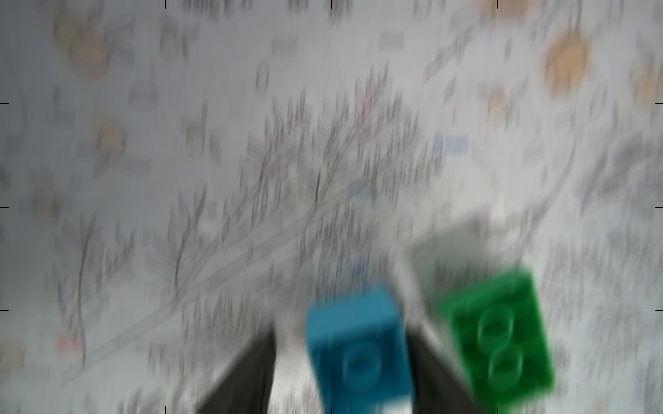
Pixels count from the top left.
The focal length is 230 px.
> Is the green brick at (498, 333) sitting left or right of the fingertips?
Right
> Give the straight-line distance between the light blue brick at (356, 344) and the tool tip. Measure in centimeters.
1.9 cm
